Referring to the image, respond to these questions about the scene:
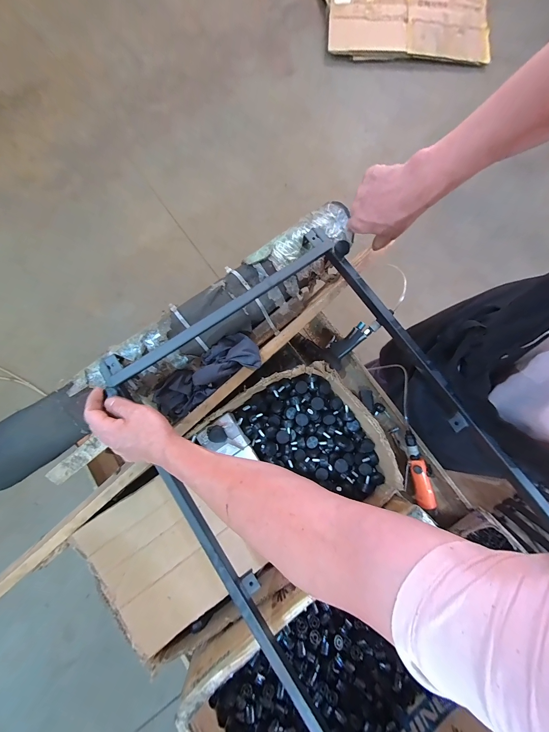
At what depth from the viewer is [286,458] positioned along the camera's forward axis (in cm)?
60.3

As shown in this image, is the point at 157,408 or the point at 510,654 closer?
the point at 510,654

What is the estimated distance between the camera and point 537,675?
0.15 meters

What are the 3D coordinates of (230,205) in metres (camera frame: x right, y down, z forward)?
(-0.269, -0.989, 1.641)

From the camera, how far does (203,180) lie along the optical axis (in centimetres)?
160.7

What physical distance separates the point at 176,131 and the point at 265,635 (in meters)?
2.24

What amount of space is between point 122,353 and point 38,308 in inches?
47.67

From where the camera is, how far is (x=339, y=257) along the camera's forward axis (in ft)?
1.63

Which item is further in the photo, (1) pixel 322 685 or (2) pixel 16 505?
(2) pixel 16 505

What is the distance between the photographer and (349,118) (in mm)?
1571

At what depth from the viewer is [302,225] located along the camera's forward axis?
1.847 ft

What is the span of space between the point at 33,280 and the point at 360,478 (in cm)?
182.7

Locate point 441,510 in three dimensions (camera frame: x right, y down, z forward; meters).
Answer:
(0.426, 0.370, 0.682)

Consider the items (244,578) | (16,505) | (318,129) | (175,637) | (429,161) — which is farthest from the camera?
(318,129)

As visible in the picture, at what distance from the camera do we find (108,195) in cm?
161.2

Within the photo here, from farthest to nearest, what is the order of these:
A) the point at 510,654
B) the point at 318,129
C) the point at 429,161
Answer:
the point at 318,129, the point at 429,161, the point at 510,654

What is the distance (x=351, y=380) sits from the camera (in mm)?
741

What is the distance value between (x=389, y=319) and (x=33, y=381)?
164.5cm

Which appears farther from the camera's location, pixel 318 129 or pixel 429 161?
pixel 318 129

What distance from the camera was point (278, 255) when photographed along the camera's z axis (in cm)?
55.0

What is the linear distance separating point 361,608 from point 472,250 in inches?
70.85

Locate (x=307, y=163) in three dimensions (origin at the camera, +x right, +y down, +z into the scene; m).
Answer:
(0.190, -1.169, 1.543)

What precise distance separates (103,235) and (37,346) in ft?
2.53
